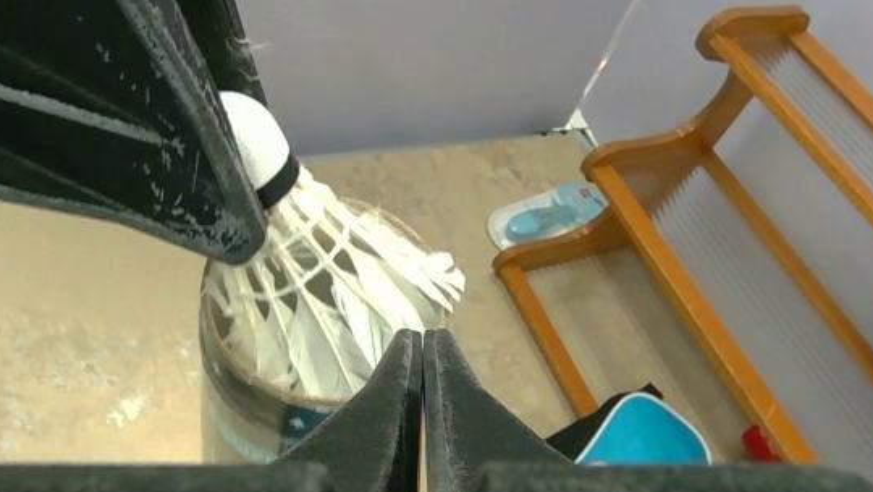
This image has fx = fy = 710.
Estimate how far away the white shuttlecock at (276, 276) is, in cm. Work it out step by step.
Actual size ≈ 4.7 cm
Opposite edges: (224, 342), (338, 200)
Apparent size = √((338 - 224)² + (342 - 200)²) = 182 px
Distance from the camera = focal length · actual size / apparent size = 710 · 4.7 / 182 = 18.3 cm
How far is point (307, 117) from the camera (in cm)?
74.9
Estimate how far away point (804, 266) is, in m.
0.61
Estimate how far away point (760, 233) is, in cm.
62.3
